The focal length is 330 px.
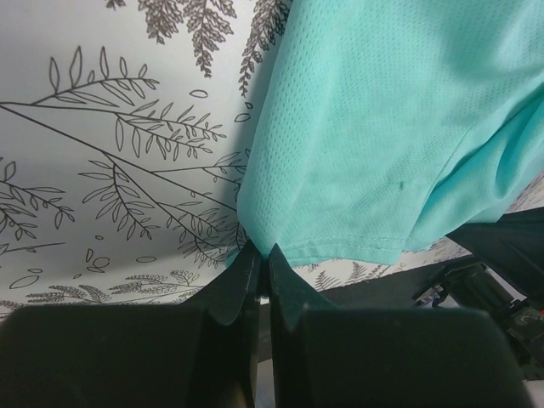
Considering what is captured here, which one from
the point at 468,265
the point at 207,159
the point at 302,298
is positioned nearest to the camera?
the point at 302,298

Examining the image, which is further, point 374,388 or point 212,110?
point 212,110

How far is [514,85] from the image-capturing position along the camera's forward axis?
13.3cm

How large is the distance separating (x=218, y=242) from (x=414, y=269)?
0.270 meters

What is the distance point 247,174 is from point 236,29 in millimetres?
47

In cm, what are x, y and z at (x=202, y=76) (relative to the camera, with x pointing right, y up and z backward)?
(-1.6, 3.4, -8.6)

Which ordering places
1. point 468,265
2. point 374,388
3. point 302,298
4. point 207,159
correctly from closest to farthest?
point 374,388 → point 302,298 → point 207,159 → point 468,265

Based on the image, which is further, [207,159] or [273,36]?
[207,159]

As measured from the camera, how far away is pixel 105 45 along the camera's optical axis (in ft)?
0.233

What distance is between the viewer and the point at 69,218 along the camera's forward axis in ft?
0.326

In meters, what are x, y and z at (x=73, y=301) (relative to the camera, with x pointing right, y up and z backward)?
(-0.075, -0.037, -0.129)

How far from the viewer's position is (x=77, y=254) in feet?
0.367

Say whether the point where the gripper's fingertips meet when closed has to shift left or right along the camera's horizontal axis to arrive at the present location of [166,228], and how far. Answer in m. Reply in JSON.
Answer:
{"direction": "left", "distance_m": 0.035}

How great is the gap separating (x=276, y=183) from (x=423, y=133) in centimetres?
7.8

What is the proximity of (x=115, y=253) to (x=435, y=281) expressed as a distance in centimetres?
42.7

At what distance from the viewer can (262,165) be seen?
110 millimetres

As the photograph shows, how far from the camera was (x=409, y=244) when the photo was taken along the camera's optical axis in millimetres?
202

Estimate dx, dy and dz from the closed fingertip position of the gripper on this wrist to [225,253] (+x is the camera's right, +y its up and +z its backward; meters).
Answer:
(-0.017, -0.003, -0.005)

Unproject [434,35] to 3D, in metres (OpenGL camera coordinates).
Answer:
(0.055, 0.056, -0.107)

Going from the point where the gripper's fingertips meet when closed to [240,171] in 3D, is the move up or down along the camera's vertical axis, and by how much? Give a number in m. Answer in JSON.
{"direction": "up", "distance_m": 0.031}

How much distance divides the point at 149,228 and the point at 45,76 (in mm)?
60

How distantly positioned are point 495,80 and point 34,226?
0.169m

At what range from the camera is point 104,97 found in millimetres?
79

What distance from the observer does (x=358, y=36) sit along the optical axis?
0.320 ft

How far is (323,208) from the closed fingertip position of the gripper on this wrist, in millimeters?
33

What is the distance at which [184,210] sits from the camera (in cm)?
12.0

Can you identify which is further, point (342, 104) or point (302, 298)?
point (342, 104)
